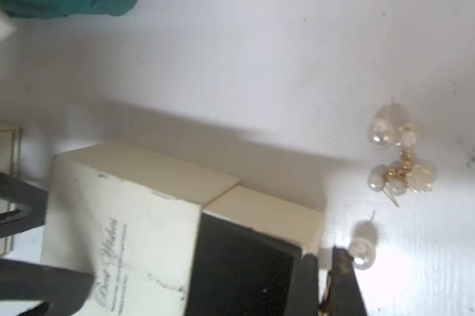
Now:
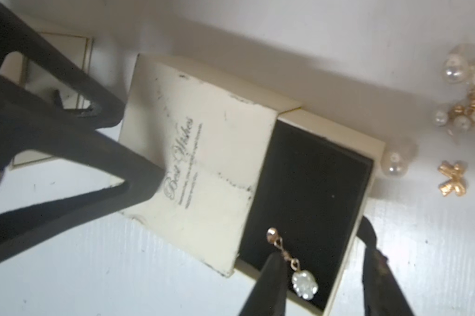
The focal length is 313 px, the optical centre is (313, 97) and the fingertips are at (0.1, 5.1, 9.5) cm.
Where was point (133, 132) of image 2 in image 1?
[57, 237]
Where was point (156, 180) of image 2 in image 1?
[84, 289]
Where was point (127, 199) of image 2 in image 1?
out of view
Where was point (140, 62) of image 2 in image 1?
[58, 163]
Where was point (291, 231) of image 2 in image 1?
out of view
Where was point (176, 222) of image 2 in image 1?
out of view
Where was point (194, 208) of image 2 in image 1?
[127, 314]
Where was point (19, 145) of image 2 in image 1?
out of view
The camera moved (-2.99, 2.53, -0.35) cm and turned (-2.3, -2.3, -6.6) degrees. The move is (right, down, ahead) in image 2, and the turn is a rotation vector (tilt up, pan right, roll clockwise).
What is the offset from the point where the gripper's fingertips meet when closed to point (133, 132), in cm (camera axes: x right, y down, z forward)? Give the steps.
Match in image 1: (57, 237)
Lens distortion: small
With the camera's turn undone = (57, 237) rotated by (2.3, 2.3, 6.6) degrees = (68, 190)
Parallax in x = 68 - 133 = -65 px
Pixels from centre = 68 - 313 = -245 px
Depth = (focal length × move right - pixels from centre × move ahead) / parallax = (313 × (-2.99) - (-245) × (-0.35)) / (-65) = (-935.87 - 85.75) / (-65) = -1021.62 / (-65) = 15.7 cm
Right of the camera ≈ -9.1 cm
Down from the camera ≈ 1.6 cm
From the fingertips = (right, down, depth) - fingertips = (-9.1, 1.6, 15.7) - (0.1, 5.1, 9.5) = (-9.2, -3.5, 6.2) cm
Would closing now pinch that exact spot? no
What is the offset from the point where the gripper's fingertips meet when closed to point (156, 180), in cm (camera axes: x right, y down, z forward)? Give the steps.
Match in image 1: (84, 289)
Lens distortion: small
With the camera's turn undone = (84, 289) rotated by (2.3, 2.3, 6.6) degrees = (89, 242)
Parallax in x = 89 - 156 = -67 px
Pixels from centre = 89 - 313 = -224 px
Depth = (focal length × move right - pixels from centre × move ahead) / parallax = (313 × (-2.99) - (-224) × (-0.35)) / (-67) = (-935.87 - 78.4) / (-67) = -1014.27 / (-67) = 15.1 cm
Right of the camera ≈ -7.6 cm
Down from the camera ≈ 3.7 cm
From the fingertips = (right, down, depth) - fingertips = (-7.6, 3.7, 15.1) - (0.1, 5.1, 9.5) = (-7.7, -1.4, 5.6) cm
Would closing now pinch that exact spot? no
